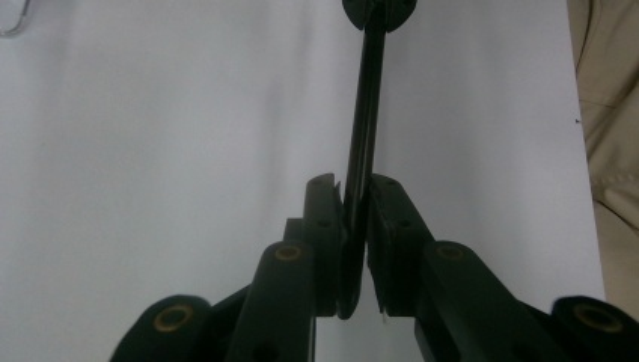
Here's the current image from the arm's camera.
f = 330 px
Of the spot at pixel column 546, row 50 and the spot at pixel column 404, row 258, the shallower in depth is the spot at pixel column 404, row 258.
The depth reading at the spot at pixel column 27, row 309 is fourteen centimetres.
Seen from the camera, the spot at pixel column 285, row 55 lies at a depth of seventeen centimetres.
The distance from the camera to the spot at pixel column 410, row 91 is seventeen centimetres.
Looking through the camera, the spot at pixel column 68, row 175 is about sixteen centimetres away.
